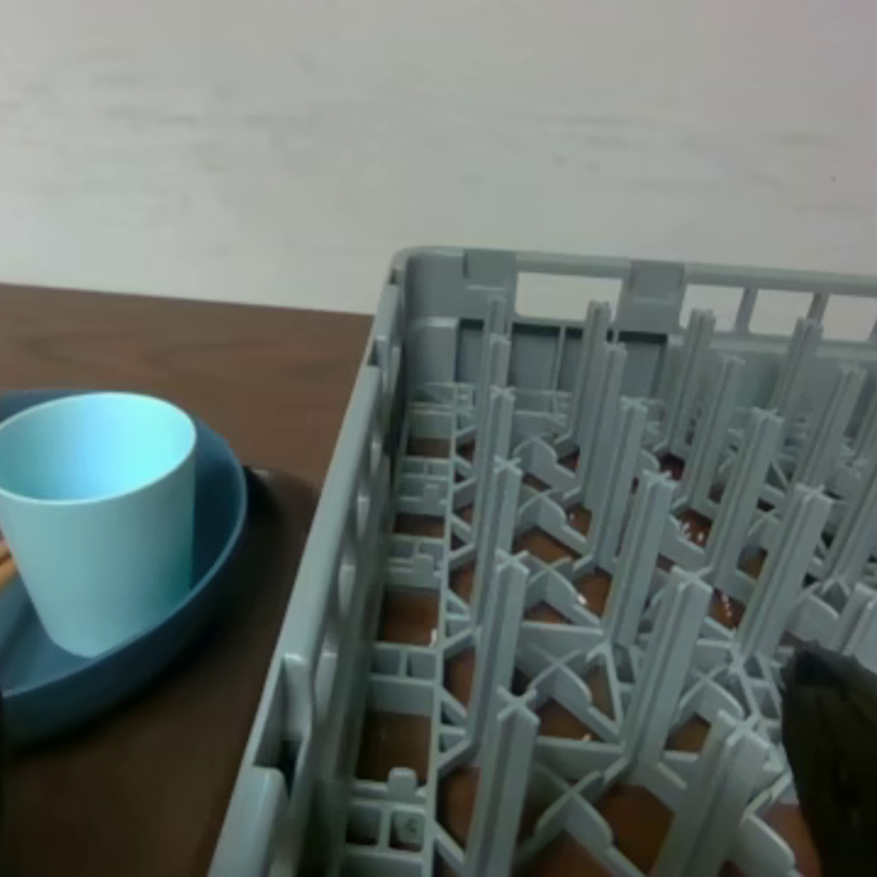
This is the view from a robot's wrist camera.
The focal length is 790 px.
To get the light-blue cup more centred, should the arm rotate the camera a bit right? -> No.
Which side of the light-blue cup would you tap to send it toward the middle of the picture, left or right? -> Left.
